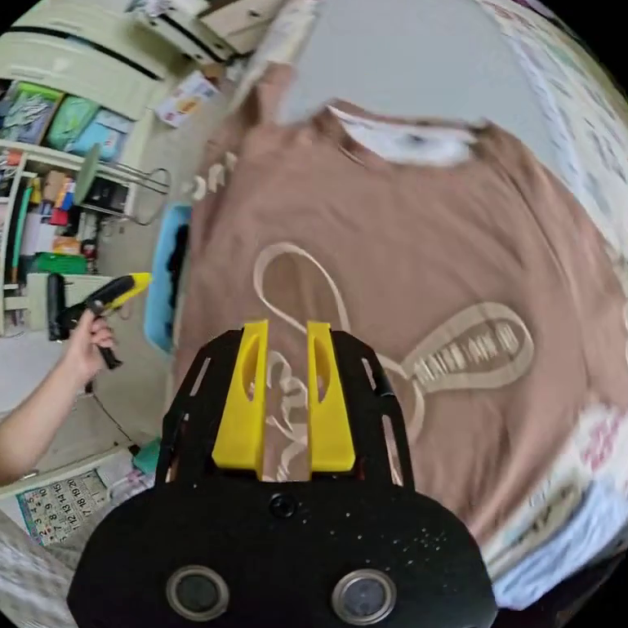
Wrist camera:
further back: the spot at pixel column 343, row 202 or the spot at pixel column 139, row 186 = the spot at pixel column 139, row 186
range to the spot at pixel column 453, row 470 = 7.5 in
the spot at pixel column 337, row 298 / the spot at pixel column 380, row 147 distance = 6.8 in
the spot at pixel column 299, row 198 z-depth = 9.7 in
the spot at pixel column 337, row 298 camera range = 9.4 in
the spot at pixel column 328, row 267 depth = 9.5 in
